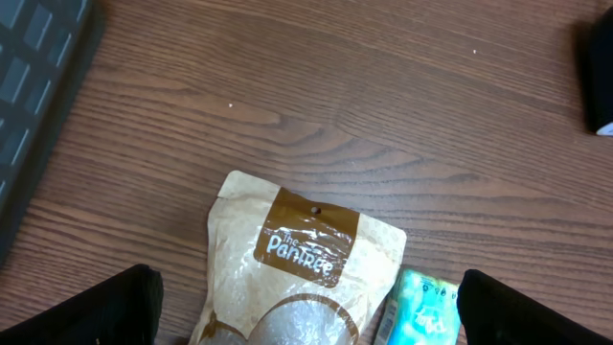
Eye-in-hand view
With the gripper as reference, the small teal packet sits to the right.
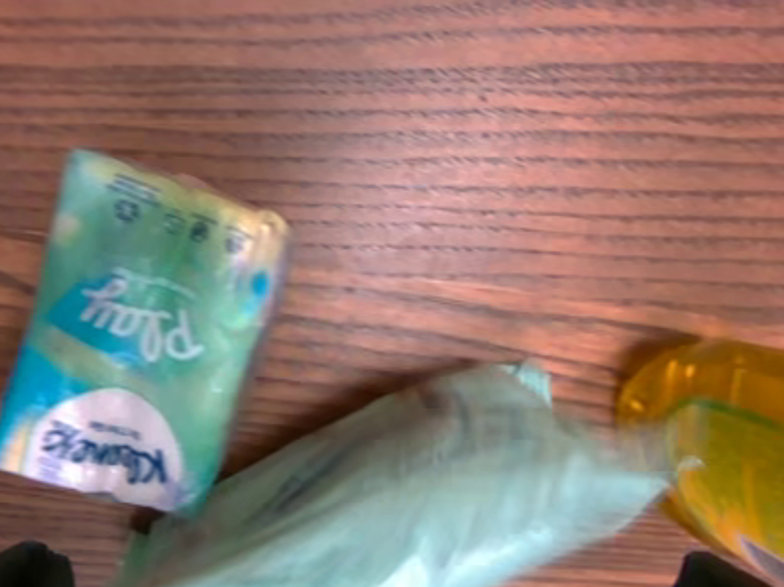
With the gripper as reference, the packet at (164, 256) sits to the left.
